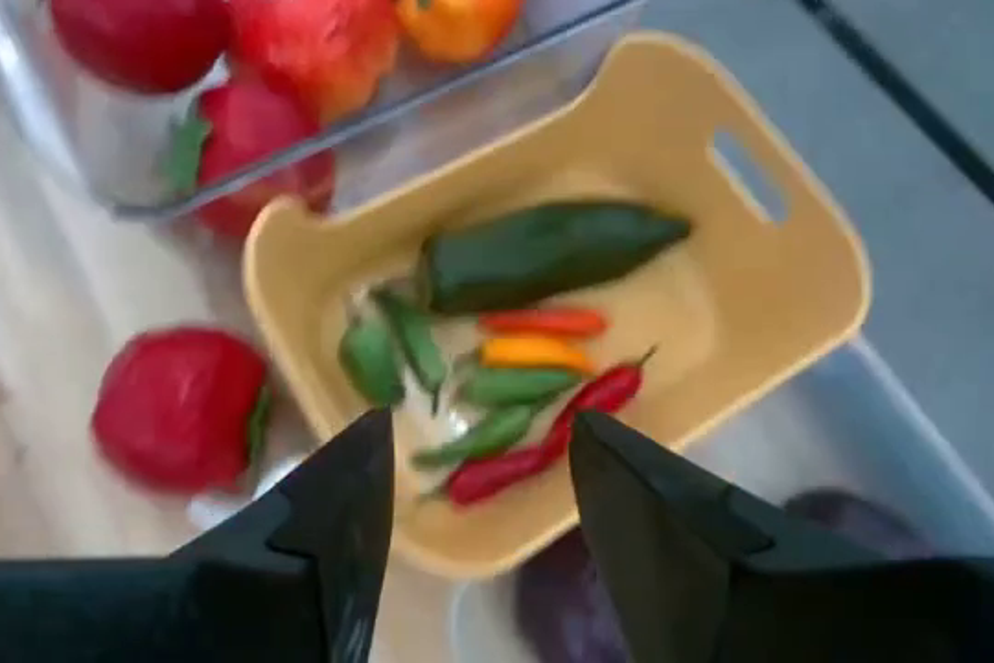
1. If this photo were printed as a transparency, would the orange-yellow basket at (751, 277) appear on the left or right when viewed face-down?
left
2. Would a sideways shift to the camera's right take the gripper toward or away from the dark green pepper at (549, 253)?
toward
